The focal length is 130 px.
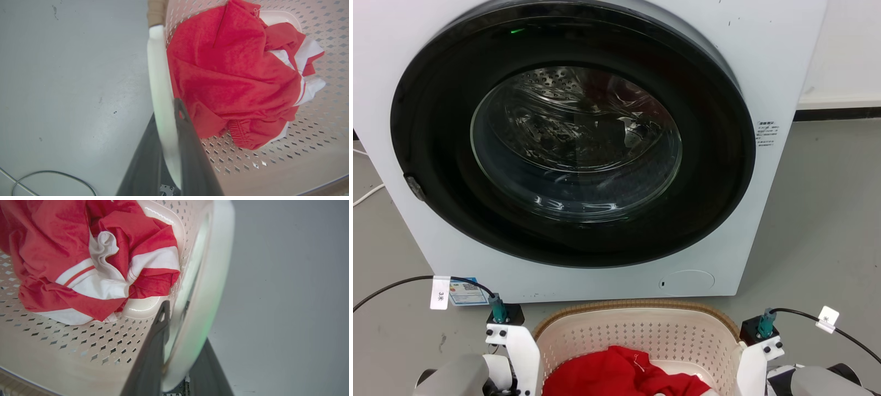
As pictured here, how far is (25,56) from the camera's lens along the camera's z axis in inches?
15.72

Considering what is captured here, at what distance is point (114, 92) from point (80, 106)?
0.125 m

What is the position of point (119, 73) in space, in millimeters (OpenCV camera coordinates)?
(-175, -68, 433)

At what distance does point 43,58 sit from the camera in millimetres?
405

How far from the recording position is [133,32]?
1.368 ft

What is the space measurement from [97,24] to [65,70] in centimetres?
17.9

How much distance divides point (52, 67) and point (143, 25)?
316 millimetres

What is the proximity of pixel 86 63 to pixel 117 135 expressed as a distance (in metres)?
0.249

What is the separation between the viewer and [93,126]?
43.3 cm

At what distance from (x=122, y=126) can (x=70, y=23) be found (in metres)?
0.355

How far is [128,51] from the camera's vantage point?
0.425m

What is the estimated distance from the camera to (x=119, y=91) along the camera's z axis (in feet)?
1.437

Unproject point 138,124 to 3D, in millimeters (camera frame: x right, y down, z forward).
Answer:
(-117, 101, 447)

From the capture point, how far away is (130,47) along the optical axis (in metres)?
0.424

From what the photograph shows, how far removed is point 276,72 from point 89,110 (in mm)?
501

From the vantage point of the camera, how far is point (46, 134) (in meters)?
0.439

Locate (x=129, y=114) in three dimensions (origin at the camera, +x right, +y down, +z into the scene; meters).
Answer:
(-0.144, 0.068, 0.443)

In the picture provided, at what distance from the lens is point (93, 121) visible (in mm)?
436
